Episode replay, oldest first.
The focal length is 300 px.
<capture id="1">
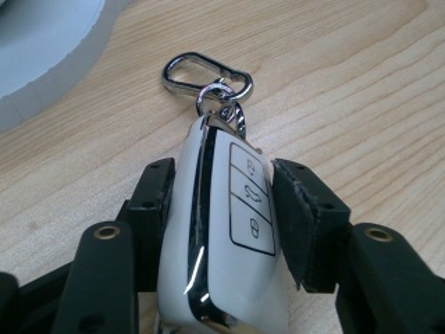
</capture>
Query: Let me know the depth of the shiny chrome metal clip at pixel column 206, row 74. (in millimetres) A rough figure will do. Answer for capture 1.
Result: About 144 millimeters.
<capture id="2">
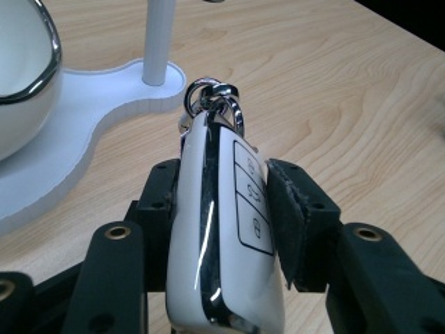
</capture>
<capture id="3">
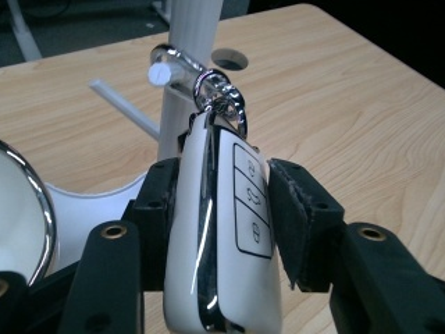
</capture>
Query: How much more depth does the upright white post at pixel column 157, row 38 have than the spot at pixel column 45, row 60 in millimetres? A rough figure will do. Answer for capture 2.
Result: About 49 millimeters.
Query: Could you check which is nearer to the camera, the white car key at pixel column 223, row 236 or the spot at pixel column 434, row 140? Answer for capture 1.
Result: The white car key at pixel column 223, row 236.
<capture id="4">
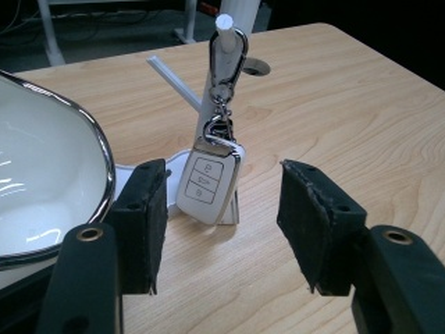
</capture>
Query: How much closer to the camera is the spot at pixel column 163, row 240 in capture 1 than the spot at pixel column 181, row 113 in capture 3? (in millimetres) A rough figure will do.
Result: 76 millimeters.
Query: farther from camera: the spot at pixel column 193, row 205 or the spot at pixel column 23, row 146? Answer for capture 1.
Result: The spot at pixel column 23, row 146.
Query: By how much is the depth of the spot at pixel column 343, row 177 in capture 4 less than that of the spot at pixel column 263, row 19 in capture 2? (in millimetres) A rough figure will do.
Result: 96 millimeters.
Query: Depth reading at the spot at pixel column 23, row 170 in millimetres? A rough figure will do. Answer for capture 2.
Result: About 178 millimeters.
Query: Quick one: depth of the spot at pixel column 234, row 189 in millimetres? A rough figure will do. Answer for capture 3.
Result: About 91 millimeters.
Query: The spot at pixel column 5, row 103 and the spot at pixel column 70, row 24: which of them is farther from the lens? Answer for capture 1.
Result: The spot at pixel column 70, row 24.
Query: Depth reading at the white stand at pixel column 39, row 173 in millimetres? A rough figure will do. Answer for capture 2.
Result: About 179 millimeters.
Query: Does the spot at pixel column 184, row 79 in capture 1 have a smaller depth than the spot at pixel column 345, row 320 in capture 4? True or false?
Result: True.
